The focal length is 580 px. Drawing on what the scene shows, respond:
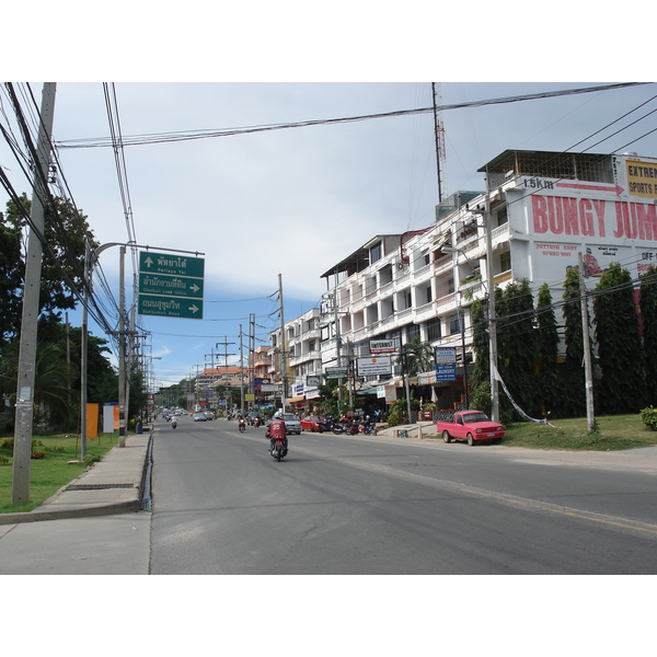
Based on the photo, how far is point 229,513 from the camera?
10.4 metres

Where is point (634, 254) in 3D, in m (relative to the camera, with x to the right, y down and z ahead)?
(19.28, -4.66, 36.50)

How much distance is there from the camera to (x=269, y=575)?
245 inches

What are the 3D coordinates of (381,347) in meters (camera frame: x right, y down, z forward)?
(3.78, 1.36, 41.19)

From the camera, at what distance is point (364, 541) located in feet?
25.0

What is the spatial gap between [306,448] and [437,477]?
13258 mm

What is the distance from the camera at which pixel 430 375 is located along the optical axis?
38.6 m

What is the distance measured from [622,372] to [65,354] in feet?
131

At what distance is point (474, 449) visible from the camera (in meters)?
24.7

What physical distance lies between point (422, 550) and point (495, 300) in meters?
25.9

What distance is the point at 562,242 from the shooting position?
3422cm

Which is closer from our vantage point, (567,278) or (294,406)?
(567,278)

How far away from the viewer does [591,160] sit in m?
37.6

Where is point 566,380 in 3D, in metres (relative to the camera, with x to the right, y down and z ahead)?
(13.11, 2.86, 31.89)

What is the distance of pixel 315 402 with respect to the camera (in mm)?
67188

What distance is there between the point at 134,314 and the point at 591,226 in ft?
95.7

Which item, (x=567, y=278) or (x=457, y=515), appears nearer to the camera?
(x=457, y=515)

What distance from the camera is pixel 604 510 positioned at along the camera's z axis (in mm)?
8953

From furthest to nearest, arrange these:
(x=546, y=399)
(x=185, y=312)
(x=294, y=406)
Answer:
(x=294, y=406), (x=546, y=399), (x=185, y=312)

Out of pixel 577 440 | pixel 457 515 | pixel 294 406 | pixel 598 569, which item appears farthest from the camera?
pixel 294 406

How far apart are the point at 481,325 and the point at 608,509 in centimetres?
2292

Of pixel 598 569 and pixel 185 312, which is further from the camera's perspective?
pixel 185 312

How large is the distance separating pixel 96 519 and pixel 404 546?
6.07 m
